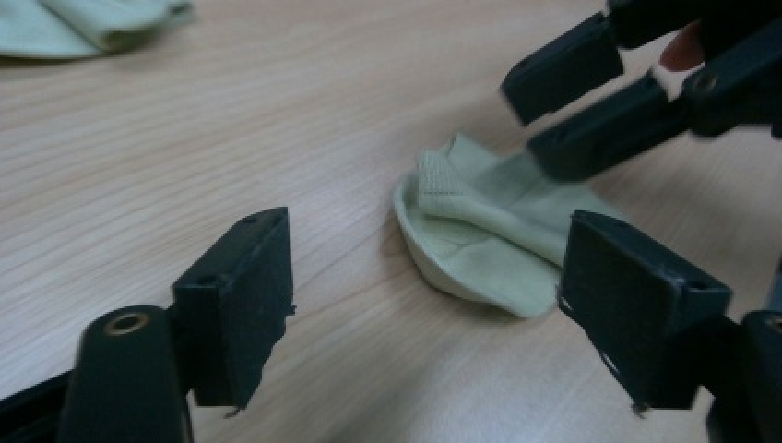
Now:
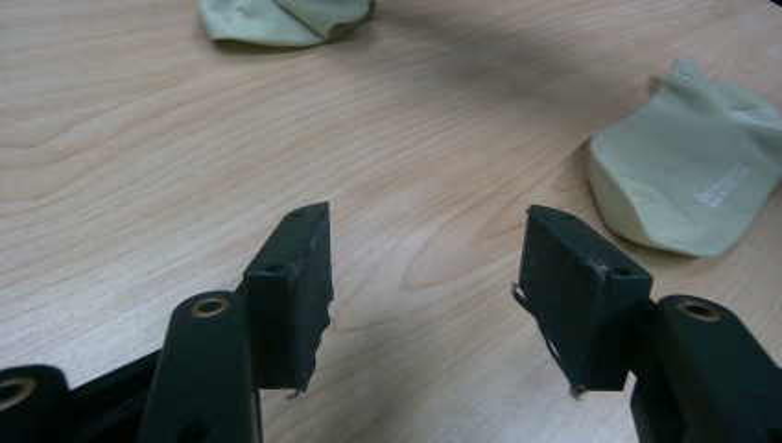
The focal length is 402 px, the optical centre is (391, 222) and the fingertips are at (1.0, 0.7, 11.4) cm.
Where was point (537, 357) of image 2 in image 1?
out of view
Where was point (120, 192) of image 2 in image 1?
out of view
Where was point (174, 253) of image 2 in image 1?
out of view
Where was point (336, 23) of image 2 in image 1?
[107, 30]
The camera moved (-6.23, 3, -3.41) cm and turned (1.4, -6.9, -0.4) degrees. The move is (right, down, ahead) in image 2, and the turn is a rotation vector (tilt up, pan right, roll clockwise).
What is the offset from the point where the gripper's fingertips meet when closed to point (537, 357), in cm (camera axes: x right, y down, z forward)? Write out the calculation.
In image 1: out of view, so can't triangulate
Depth ~ 13.2 cm
Right of the camera = (x - centre x) * depth / focal length = (537 - 391) * 13.2 / 402 = 4.8 cm
Down from the camera = (y - centre y) * depth / focal length = (357 - 222) * 13.2 / 402 = 4.4 cm
Offset = (right, down, depth) - fingertips = (4.8, 4.4, 13.2) - (1.0, 0.7, 11.4) = (3.8, 3.7, 1.8) cm
Between the fingers? no
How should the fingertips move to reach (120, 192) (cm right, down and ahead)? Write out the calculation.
In image 1: out of view, so can't triangulate
Depth ~ 13.9 cm
Right of the camera = (x - centre x) * depth / focal length = (120 - 391) * 13.9 / 402 = -9.4 cm
Down from the camera = (y - centre y) * depth / focal length = (192 - 222) * 13.9 / 402 = -1.0 cm
Offset = (right, down, depth) - fingertips = (-9.4, -1.0, 13.9) - (1.0, 0.7, 11.4) = (-10.4, -1.7, 2.5) cm
Between the fingers? no
